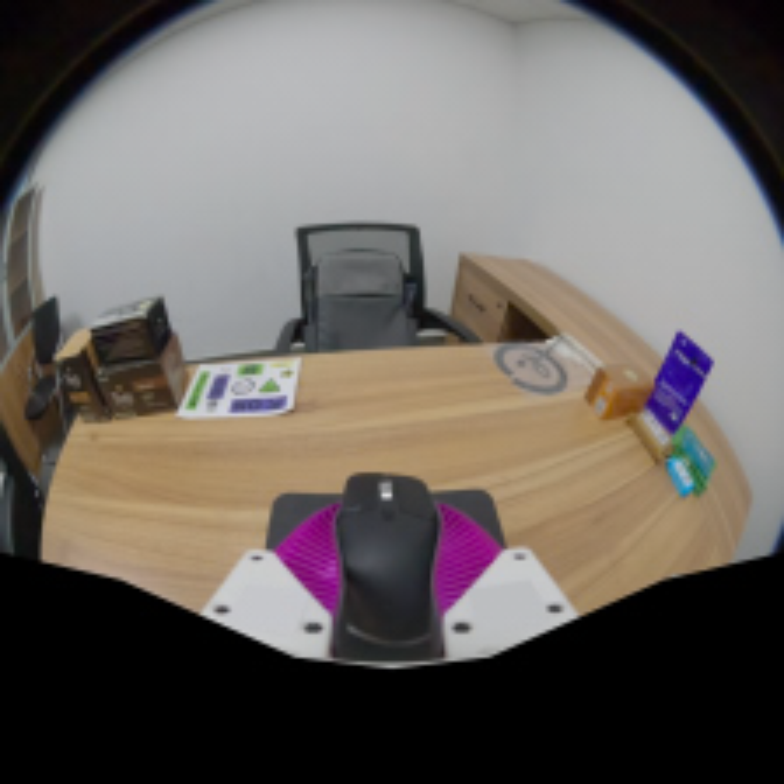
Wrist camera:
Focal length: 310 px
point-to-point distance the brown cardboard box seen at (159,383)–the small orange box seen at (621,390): 74.8 centimetres
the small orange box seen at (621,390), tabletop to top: 7.9 centimetres
